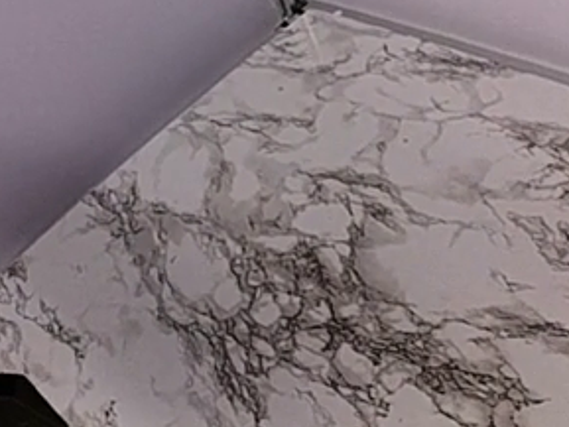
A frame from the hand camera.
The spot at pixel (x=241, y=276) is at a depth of 23 inches.
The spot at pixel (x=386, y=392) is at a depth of 18 inches.
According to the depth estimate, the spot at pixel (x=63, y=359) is 23 inches from the camera.
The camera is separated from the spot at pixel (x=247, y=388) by 20 inches.
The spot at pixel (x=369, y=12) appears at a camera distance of 31 inches.
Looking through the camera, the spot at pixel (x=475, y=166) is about 22 inches away.
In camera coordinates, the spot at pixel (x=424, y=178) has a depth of 23 inches.
